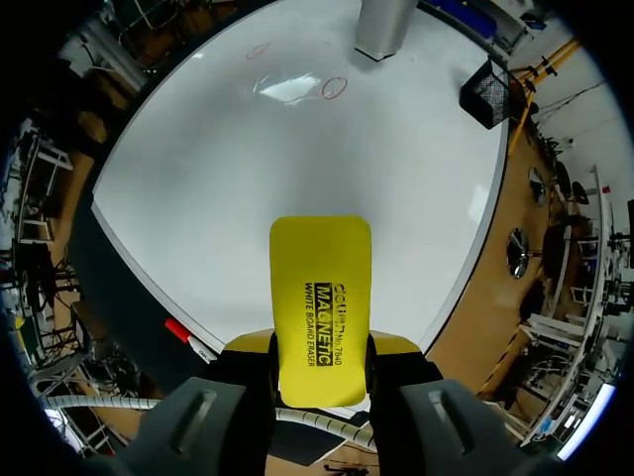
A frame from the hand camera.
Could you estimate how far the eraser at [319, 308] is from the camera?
8.9 centimetres

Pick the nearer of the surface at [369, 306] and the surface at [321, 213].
the surface at [369, 306]

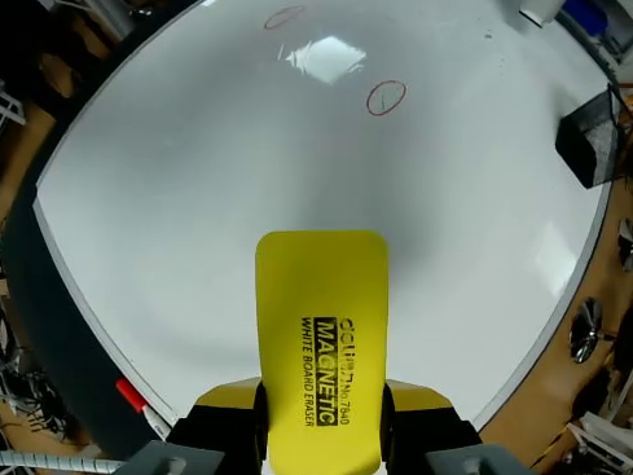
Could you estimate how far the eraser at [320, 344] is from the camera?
8.7 centimetres

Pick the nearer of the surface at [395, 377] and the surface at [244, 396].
the surface at [244, 396]

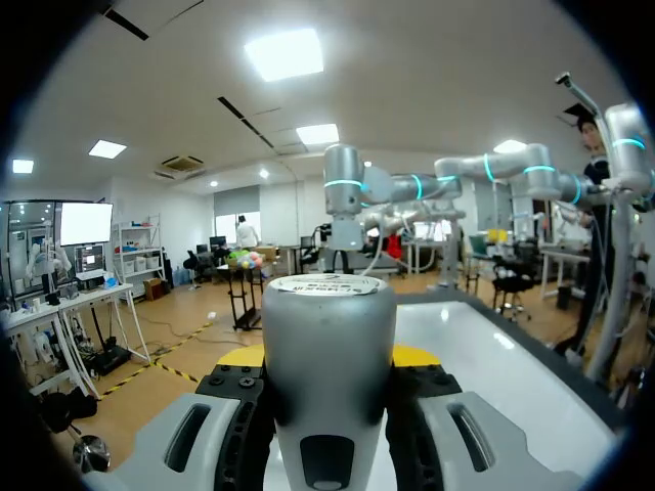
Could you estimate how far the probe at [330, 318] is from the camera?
6.4 centimetres

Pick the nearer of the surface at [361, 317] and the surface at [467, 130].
the surface at [361, 317]

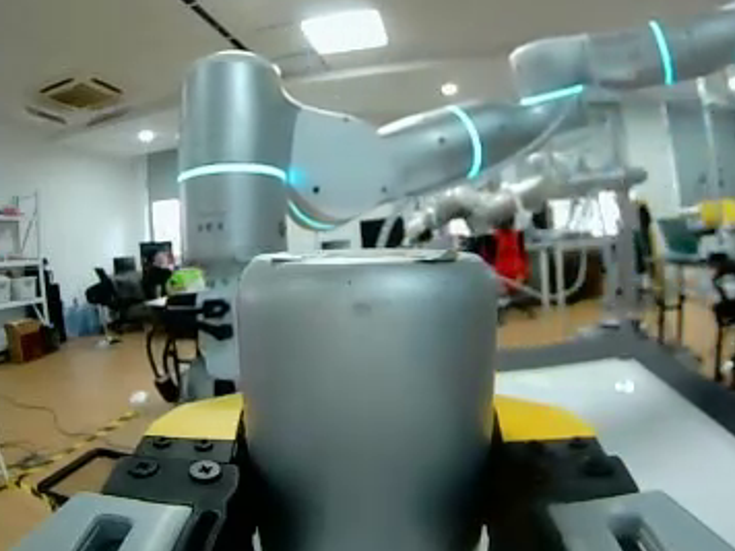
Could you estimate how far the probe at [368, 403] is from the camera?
7.5 centimetres

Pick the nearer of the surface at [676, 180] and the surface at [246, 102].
the surface at [246, 102]

